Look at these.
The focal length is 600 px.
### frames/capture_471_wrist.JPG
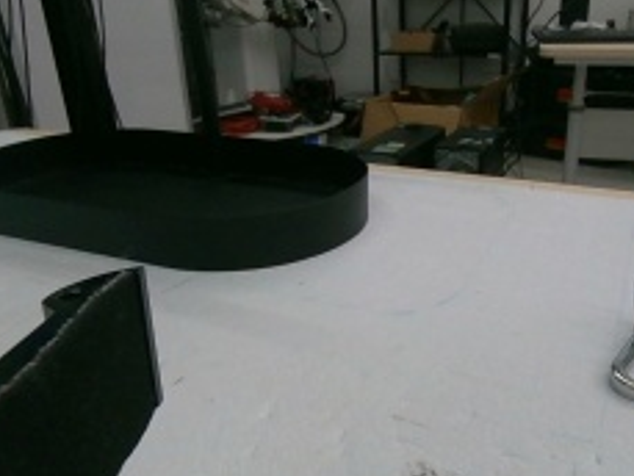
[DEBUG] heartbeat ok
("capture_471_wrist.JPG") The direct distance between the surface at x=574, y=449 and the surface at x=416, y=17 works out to 3467 millimetres.
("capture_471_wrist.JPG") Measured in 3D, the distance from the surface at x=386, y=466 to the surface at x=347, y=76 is 3386 millimetres.
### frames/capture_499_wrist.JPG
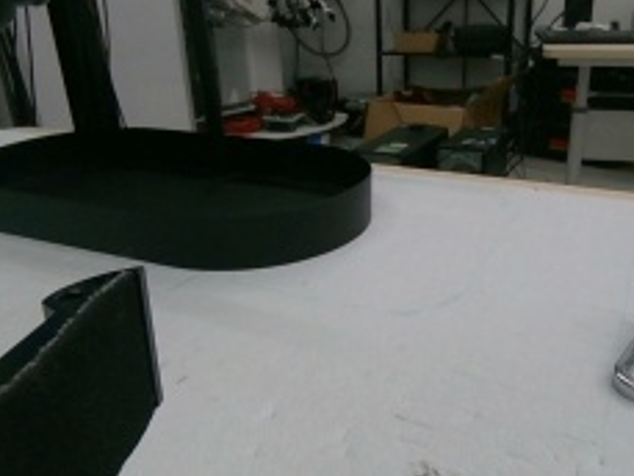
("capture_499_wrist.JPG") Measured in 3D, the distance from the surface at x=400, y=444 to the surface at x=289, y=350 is 72 millimetres.
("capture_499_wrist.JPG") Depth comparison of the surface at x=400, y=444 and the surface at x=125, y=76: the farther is the surface at x=125, y=76.
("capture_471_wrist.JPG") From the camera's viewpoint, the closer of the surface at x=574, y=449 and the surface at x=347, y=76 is the surface at x=574, y=449.
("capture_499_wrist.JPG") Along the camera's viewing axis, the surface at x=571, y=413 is 197 millimetres out.
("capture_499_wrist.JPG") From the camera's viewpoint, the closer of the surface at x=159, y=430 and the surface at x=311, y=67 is the surface at x=159, y=430.
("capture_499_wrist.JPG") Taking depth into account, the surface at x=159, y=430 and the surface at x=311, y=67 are 3474 millimetres apart.
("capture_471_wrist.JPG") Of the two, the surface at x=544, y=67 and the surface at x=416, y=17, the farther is the surface at x=416, y=17.
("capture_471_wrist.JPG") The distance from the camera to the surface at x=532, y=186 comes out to 416 millimetres.
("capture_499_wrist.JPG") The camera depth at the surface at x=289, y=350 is 248 millimetres.
